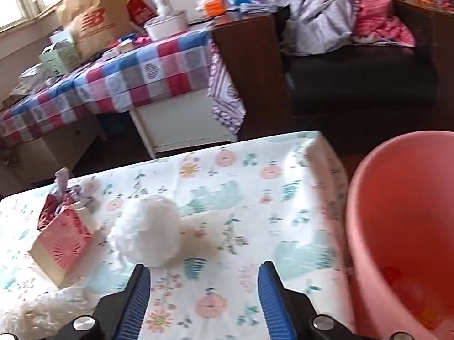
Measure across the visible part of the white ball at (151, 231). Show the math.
True span ~ 5.7 cm
Edge pixels: (113, 230), (180, 232)
Span in the image = sqrt((180 - 113)**2 + (232 - 230)**2) = 67 px
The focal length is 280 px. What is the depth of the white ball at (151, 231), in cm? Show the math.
Distance = focal length * true span / span in the image = 280 * 5.7 / 67 = 23.8 cm
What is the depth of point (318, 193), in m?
0.233
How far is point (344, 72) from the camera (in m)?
0.733
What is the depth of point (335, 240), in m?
0.197
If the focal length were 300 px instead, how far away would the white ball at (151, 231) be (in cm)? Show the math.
Distance = focal length * true span / span in the image = 300 * 5.7 / 67 = 25.5 cm
